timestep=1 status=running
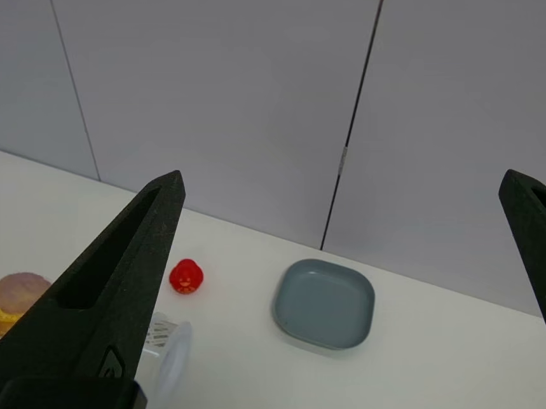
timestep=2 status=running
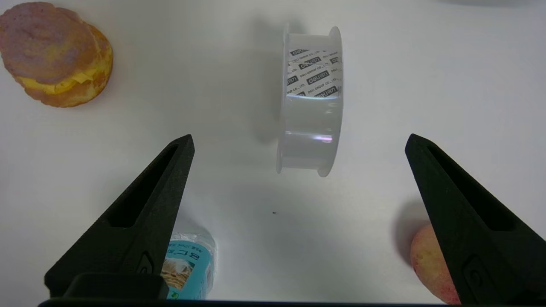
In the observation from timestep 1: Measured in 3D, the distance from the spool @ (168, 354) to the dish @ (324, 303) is 24.1 centimetres.
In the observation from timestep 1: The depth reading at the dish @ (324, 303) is 60.1 centimetres.
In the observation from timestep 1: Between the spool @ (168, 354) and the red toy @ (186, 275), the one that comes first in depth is the spool.
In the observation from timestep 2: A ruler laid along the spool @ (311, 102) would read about 8.4 centimetres.
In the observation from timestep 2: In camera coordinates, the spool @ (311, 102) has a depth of 15.6 centimetres.
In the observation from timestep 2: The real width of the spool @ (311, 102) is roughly 3.5 centimetres.
